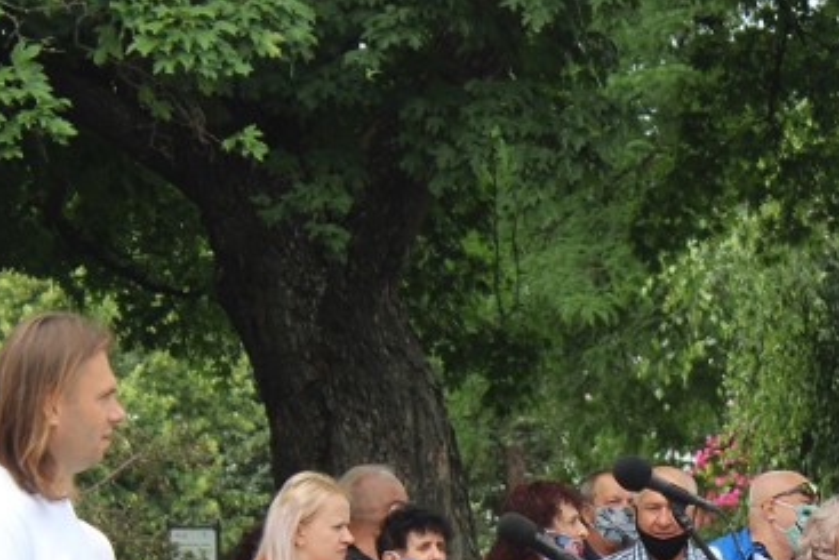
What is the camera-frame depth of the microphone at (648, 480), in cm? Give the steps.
Edge pixels: (614, 461), (716, 512)
Real size across the view ≈ 33.2 cm
Apparent size = √((716 - 614)² + (512 - 461)²) = 114 px
Focal length ≈ 2640 px
Distance from the camera = focal length · real size / apparent size = 2640 · 33.2 / 114 = 768.8 cm
